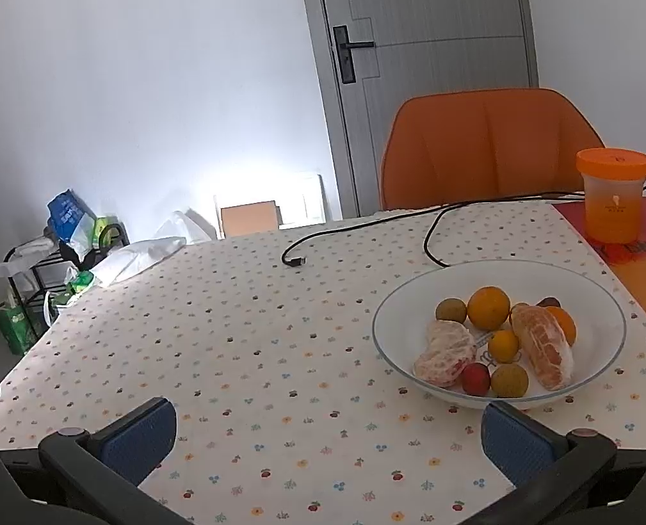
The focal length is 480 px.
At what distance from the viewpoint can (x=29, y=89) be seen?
1815mm

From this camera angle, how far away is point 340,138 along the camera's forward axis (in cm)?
185.9

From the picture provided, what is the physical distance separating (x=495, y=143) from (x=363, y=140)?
100.5cm

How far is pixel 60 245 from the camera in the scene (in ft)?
6.26

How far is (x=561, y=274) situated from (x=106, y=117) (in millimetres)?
1983

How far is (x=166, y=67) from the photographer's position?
178.5cm

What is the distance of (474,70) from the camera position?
1716mm

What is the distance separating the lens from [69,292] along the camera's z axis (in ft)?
5.97

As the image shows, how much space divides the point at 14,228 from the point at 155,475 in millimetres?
2333

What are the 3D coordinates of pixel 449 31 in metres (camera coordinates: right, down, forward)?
(0.488, -0.907, 1.662)

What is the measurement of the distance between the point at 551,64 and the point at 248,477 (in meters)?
1.77

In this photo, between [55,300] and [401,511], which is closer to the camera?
[401,511]

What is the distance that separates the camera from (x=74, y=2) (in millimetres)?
1658

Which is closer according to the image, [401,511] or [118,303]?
[401,511]

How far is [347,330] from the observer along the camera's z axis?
450mm

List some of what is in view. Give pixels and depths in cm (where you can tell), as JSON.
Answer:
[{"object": "orange chair", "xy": [489, 148], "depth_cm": 90.3}, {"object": "orange-lidded jar", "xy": [614, 195], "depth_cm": 49.5}, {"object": "small red fruit", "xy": [474, 377], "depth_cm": 31.5}, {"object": "white bowl", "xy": [600, 306], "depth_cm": 34.6}, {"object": "black cable", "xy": [357, 227]}]

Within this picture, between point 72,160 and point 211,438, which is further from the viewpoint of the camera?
point 72,160

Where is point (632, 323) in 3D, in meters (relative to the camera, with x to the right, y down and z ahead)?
(0.271, 0.050, 0.353)
